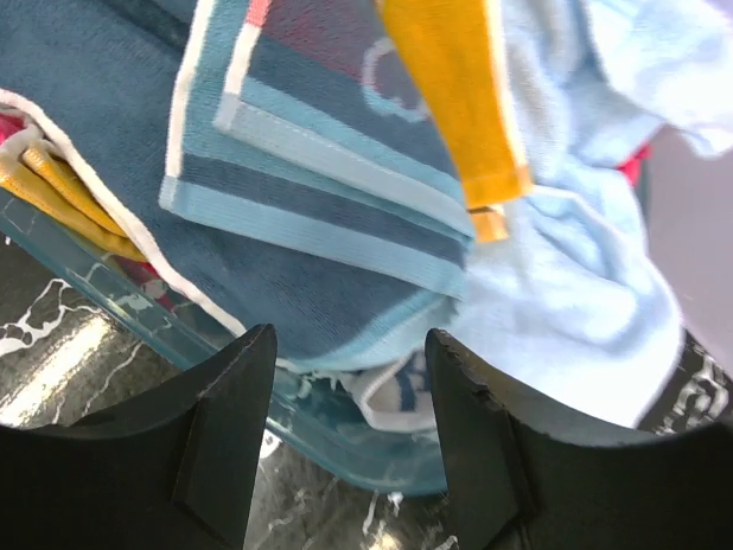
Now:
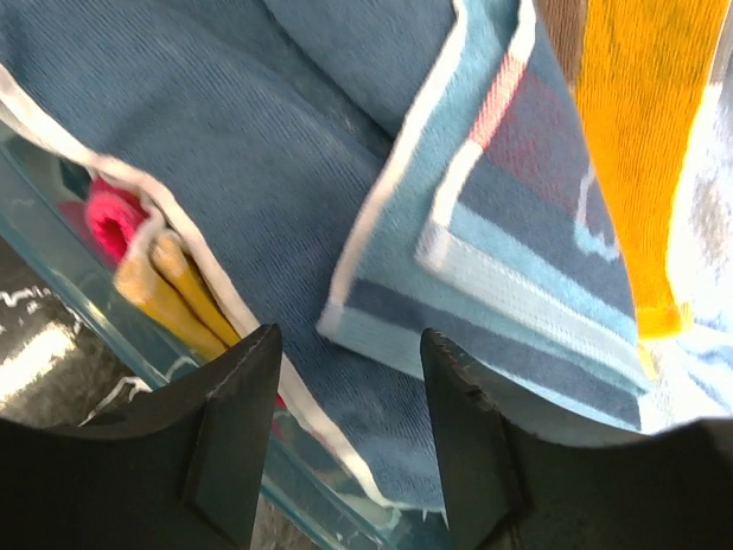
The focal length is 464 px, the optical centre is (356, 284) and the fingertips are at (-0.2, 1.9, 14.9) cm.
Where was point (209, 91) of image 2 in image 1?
[36, 14]
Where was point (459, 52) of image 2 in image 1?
out of view
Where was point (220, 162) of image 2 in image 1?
[68, 77]
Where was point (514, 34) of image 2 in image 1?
out of view
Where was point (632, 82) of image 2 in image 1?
out of view
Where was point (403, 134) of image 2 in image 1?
[194, 25]
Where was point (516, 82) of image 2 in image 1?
out of view
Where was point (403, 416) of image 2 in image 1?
[257, 276]
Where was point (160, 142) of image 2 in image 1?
[16, 64]
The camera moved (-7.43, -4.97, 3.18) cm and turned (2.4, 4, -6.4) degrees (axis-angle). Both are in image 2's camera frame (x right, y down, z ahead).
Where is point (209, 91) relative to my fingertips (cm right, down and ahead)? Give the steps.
Match in image 1: (36, 14)
Lens distortion: small
Corrected for the turn = (36, 14) rotated by (-2.4, -4, 6.4) degrees = (27, -9)
Shift in x = 27 - 209 = -182 px
Pixels from centre = 27 - 356 = -329 px
Depth = (focal length * move right - pixels from centre * move ahead) / shift = (464 * (-7.43) - (-329) * 3.18) / (-182) = (-3447.52 - (-1046.22)) / (-182) = -2401.3 / (-182) = 13.2 cm
Right of the camera = (x - centre x) * depth / focal length = (209 - 356) * 13.2 / 464 = -4.2 cm
Down from the camera = (y - centre y) * depth / focal length = (91 - 284) * 13.2 / 464 = -5.5 cm
From the fingertips = (right, down, depth) - fingertips = (-4.2, -5.5, 13.2) - (-0.2, 1.9, 14.9) = (-4.0, -7.4, -1.7) cm
Would the fingertips close on that exact spot? no
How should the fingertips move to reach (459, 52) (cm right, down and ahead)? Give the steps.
Match in image 1: out of view, so can't triangulate
Estimated depth ≈ 13.6 cm
Right of the camera = (x - centre x) * depth / focal length = (459 - 356) * 13.6 / 464 = 3.0 cm
Down from the camera = (y - centre y) * depth / focal length = (52 - 284) * 13.6 / 464 = -6.8 cm
From the fingertips = (right, down, depth) - fingertips = (3.0, -6.8, 13.6) - (-0.2, 1.9, 14.9) = (3.2, -8.7, -1.3) cm
Would the fingertips close on that exact spot? no
